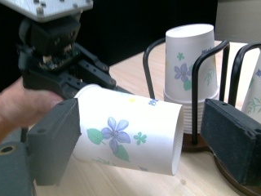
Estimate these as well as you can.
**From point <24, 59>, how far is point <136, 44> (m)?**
roughly 0.961 m

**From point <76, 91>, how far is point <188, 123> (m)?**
roughly 0.152 m

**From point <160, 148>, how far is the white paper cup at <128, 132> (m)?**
roughly 0.024 m

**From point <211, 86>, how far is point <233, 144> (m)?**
roughly 0.157 m

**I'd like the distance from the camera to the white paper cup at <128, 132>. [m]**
roughly 0.122 m

